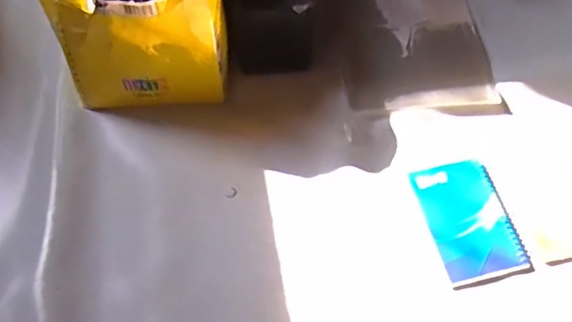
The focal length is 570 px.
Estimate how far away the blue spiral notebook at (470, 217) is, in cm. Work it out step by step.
Opposite edges: (445, 164), (494, 279)
True span ≈ 12.4 cm
Apparent span = √((494 - 445)² + (279 - 164)²) = 125 px
Distance = focal length · true span / apparent span = 570 · 12.4 / 125 = 56.5 cm
